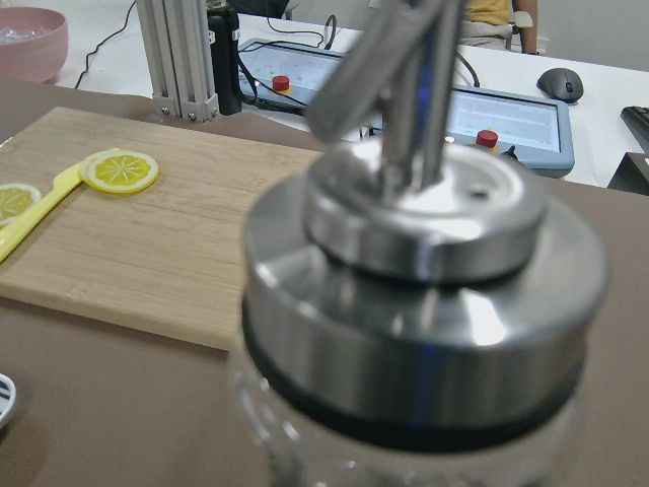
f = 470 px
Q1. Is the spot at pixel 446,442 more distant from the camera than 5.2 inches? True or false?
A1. true

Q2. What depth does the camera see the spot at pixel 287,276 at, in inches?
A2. around 8.2 inches

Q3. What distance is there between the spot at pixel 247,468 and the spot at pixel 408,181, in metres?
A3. around 0.177 metres

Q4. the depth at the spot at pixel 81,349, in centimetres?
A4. around 30.6 centimetres

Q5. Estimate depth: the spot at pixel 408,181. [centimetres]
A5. around 20.6 centimetres

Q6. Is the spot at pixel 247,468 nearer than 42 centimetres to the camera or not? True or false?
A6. true

